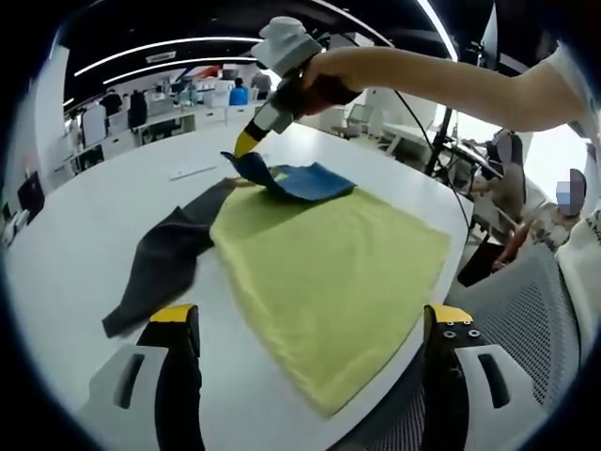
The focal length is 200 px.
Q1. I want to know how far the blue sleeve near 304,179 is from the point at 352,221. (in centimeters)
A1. 16.9 cm

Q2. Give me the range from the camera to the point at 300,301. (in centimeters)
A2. 21.0 cm

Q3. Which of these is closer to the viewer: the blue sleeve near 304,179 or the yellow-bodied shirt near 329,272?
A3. the yellow-bodied shirt

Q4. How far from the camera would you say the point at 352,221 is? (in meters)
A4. 0.341 m

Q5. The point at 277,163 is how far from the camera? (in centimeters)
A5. 53.1 cm

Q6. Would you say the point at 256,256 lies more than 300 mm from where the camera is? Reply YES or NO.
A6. NO

